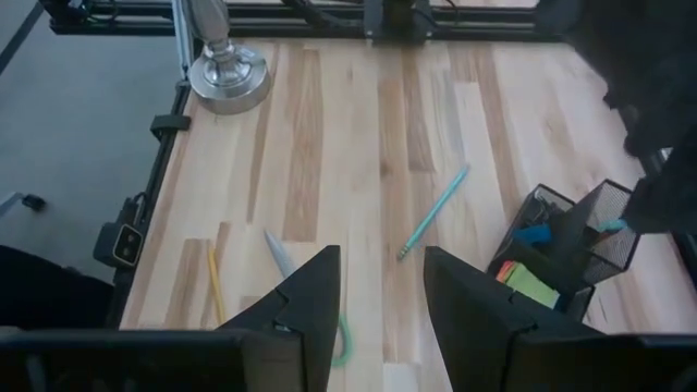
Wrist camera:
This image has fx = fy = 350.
Input: What's the straight distance from point (224, 311) over to point (358, 111)? In centimetres, please.
Output: 36.2 centimeters
Input: Point (224, 311) and point (2, 156): which is further from the camera?
Output: point (2, 156)
Input: Work out how far point (496, 75) is from the camera's viewpoint. In centimetres, please.
Output: 62.5 centimeters
Input: What distance is point (35, 86) from the camera at? In centimetres, please.
Output: 173.0 centimeters
Input: Work out how far point (138, 94) is from the camera's viewpoint. In centimetres, please.
Output: 170.3 centimeters
Input: Along the viewing direction, how far away is point (358, 111)? In centimetres, please.
Output: 58.4 centimeters
Input: Range to point (681, 246)? In centimetres, please.
Output: 47.4 centimeters
Input: Please compute the straight-line distance between point (2, 156) and point (138, 94). In centimetres, please.
Output: 61.9 centimeters
